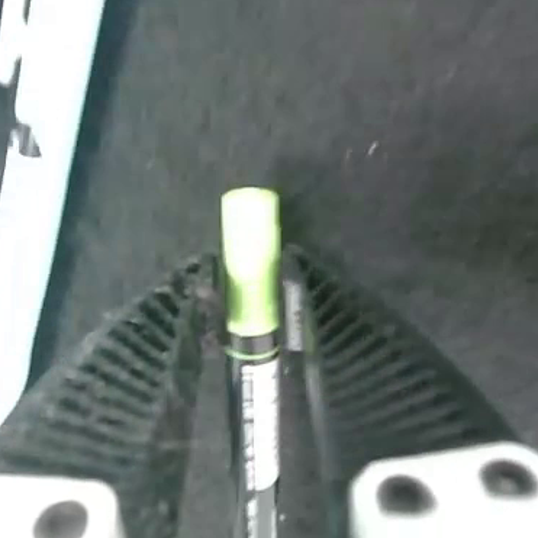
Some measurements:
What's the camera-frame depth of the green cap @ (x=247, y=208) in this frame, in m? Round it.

about 0.12 metres

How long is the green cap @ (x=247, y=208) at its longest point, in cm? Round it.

about 3 centimetres

